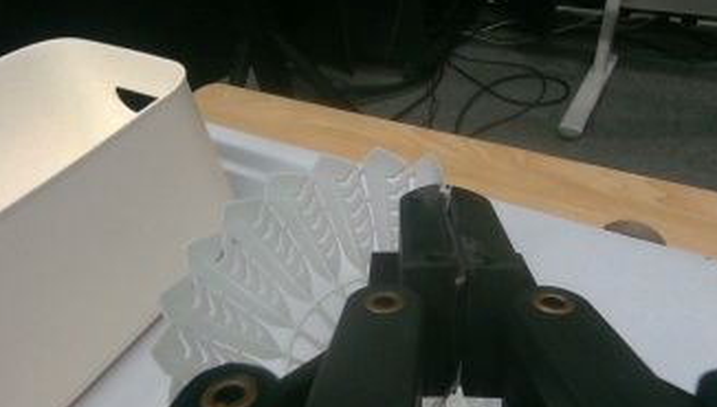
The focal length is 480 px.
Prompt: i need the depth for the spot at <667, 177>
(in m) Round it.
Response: 1.21 metres

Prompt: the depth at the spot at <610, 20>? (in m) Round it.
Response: 1.40 metres

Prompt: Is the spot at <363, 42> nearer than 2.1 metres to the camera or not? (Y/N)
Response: Y

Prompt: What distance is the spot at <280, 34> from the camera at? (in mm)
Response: 1521 millimetres

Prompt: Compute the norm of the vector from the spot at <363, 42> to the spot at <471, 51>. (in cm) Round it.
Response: 48 centimetres

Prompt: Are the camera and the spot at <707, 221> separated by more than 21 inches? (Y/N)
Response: N

